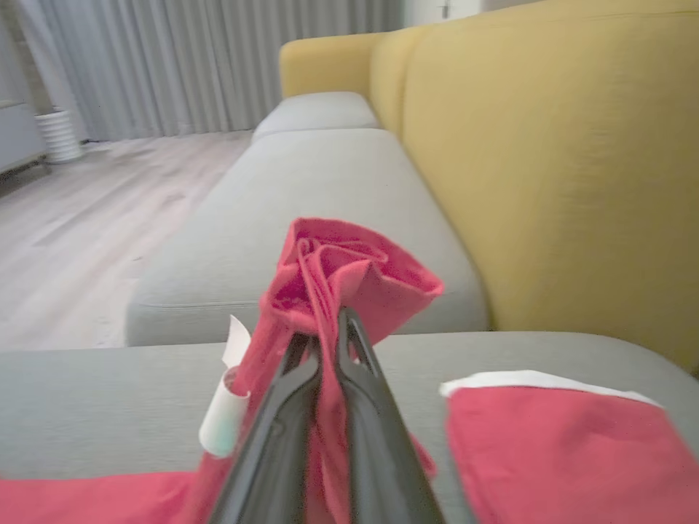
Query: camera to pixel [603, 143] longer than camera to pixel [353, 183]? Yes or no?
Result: no
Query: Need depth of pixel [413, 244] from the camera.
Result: Around 0.584 m.
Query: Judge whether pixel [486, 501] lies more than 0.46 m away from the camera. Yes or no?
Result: no
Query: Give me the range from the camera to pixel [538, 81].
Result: Maybe 0.458 m.
